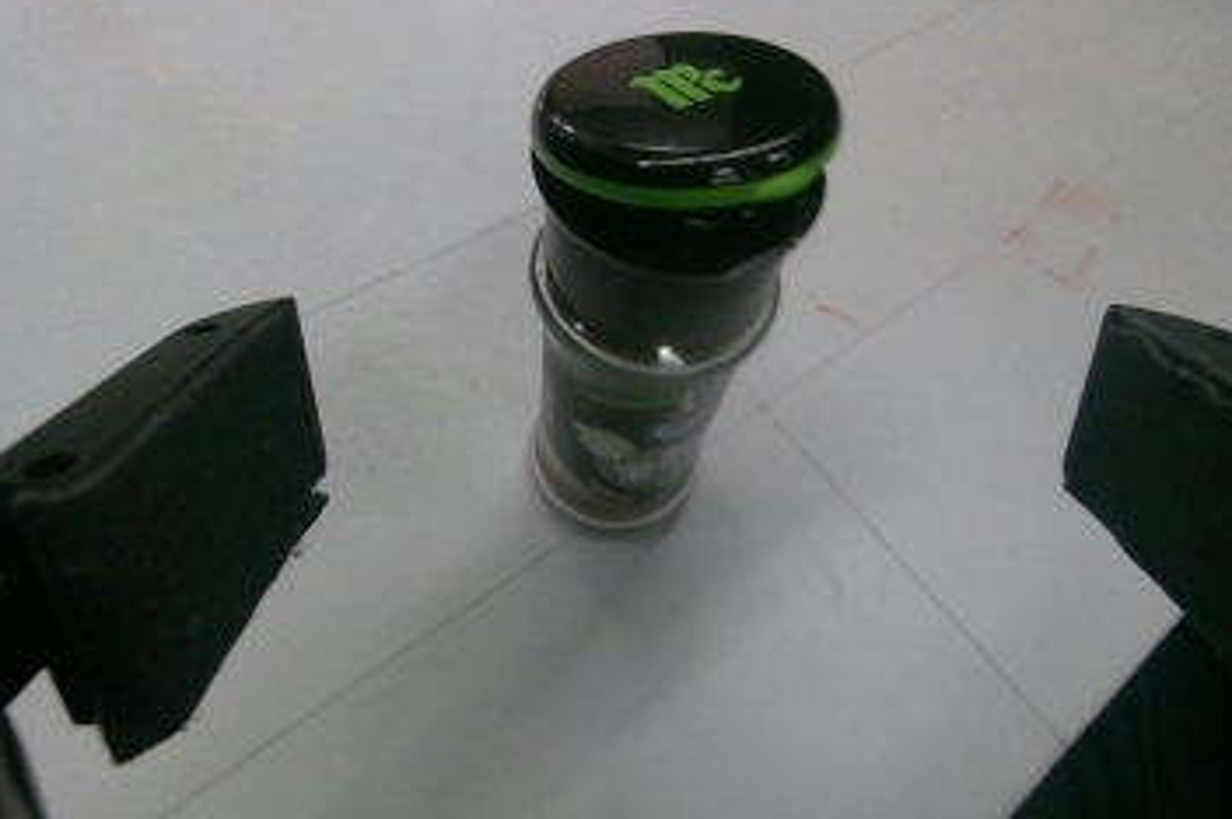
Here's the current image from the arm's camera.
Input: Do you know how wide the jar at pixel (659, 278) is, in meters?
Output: 0.04 meters.
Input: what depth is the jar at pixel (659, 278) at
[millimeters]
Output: 101 millimeters.
